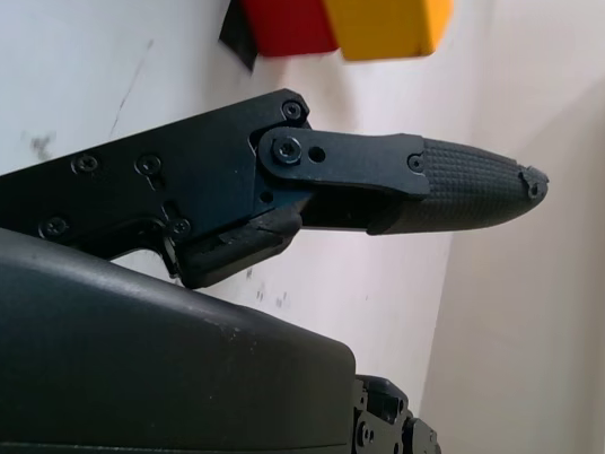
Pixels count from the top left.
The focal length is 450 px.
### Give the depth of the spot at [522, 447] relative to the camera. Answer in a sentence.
The depth of the spot at [522, 447] is 0.591 m.

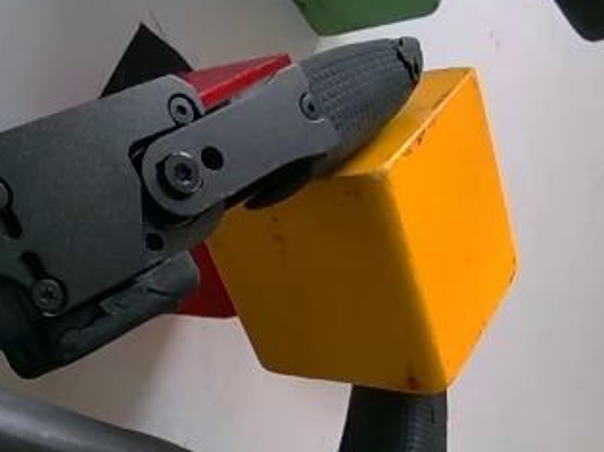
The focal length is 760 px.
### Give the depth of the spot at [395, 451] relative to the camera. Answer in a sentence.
The depth of the spot at [395, 451] is 0.136 m.

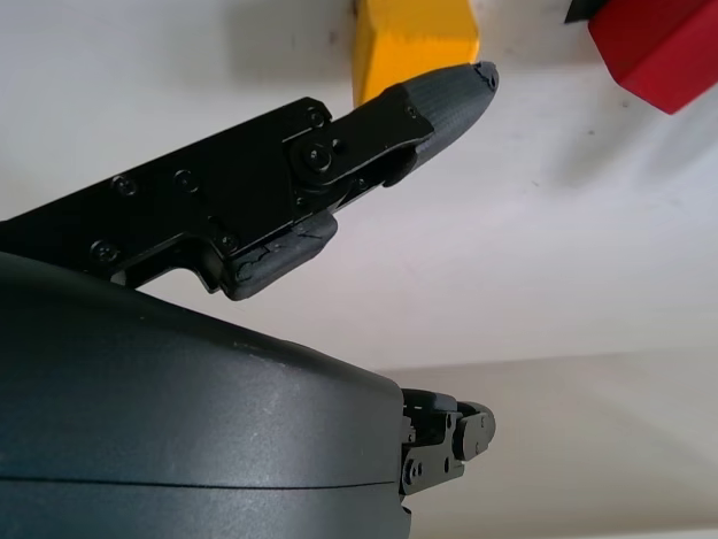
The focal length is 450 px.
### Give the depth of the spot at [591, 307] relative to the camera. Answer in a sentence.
The depth of the spot at [591, 307] is 0.529 m.

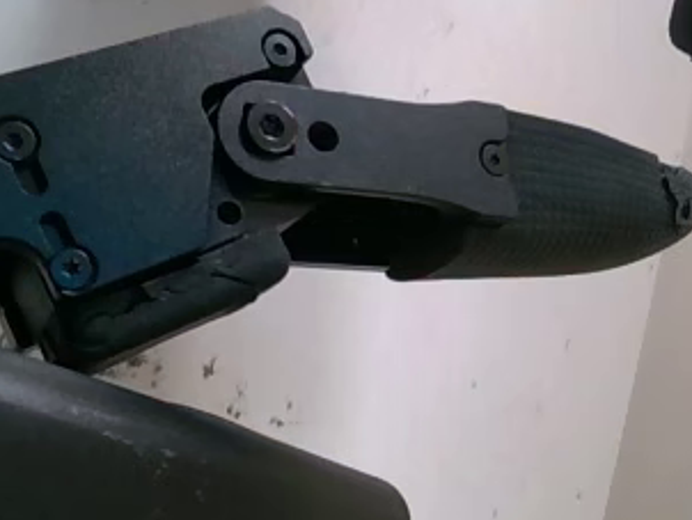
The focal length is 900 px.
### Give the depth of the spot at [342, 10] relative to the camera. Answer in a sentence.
The depth of the spot at [342, 10] is 0.285 m.

